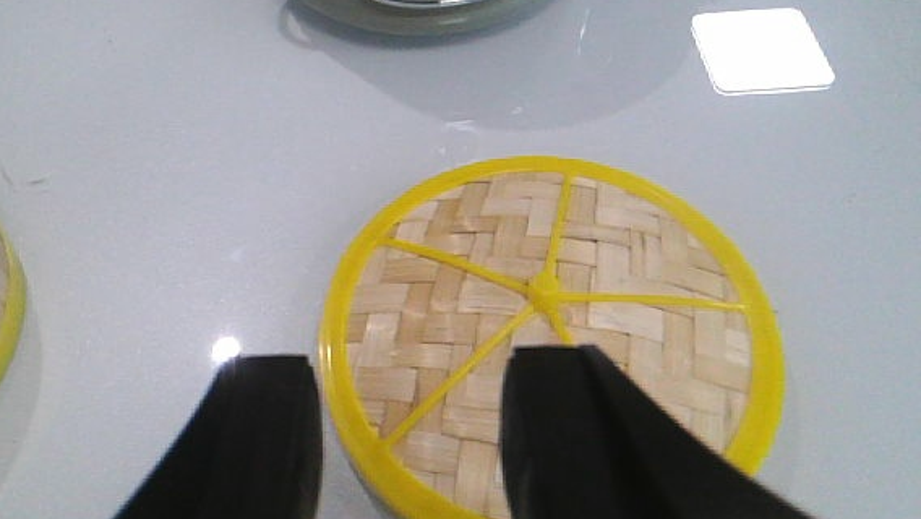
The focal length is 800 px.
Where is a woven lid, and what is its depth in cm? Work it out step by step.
Location: (501, 255)
Opposite edges: (337, 429), (745, 261)
Size in pixels = √((745 - 337)² + (429 - 261)²) = 441 px
True size ≈ 22.0 cm
Distance = focal length · true size / size in pixels = 800 · 22.0 / 441 = 39.9 cm
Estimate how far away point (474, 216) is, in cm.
42.4
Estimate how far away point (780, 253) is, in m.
0.433
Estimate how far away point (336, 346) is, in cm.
38.9
